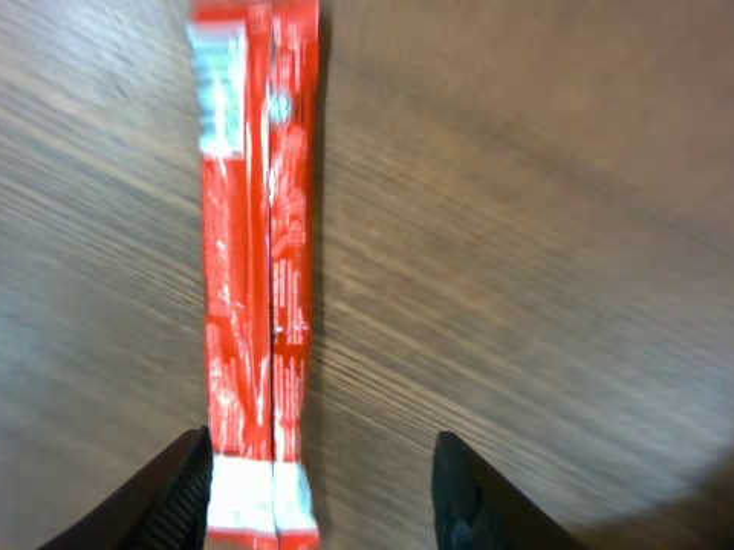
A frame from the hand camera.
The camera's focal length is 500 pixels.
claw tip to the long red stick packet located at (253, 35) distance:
0.105 m
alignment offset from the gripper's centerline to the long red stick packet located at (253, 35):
left 0.018 m, up 0.074 m
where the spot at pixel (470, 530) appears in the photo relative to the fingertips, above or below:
below
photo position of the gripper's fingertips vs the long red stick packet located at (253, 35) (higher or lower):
lower
